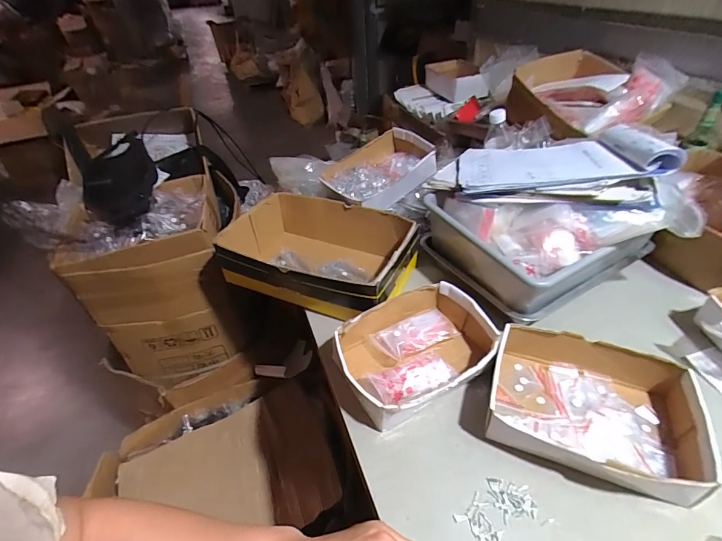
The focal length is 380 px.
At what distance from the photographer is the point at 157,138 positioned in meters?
1.119

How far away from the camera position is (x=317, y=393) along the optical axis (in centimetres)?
106.3

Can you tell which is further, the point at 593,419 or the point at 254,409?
the point at 254,409

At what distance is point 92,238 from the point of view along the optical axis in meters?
0.872

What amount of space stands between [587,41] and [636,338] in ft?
3.394

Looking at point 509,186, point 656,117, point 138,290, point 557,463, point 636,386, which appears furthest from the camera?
point 656,117

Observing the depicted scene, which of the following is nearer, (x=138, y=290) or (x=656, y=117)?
(x=138, y=290)

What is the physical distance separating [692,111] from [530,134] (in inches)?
13.88

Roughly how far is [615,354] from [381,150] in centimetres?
65.9

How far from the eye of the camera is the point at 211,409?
106.7 centimetres

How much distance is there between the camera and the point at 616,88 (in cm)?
90.7

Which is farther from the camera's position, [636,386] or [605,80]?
[605,80]

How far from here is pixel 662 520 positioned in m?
0.430

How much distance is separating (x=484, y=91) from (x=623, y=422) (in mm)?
1345

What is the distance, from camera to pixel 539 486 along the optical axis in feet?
1.507

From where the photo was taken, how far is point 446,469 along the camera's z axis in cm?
48.1

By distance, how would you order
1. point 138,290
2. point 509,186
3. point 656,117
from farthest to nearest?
point 656,117
point 138,290
point 509,186

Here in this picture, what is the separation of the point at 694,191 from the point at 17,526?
112.4 centimetres

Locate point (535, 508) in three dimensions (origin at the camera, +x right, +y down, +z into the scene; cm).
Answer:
(20.5, 28.0, 44.2)

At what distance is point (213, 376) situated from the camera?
3.352 ft

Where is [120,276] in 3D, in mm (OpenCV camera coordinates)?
(-514, 14, 805)

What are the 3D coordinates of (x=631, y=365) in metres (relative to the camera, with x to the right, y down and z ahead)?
(0.390, 0.137, 0.543)

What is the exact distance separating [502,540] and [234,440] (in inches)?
31.57
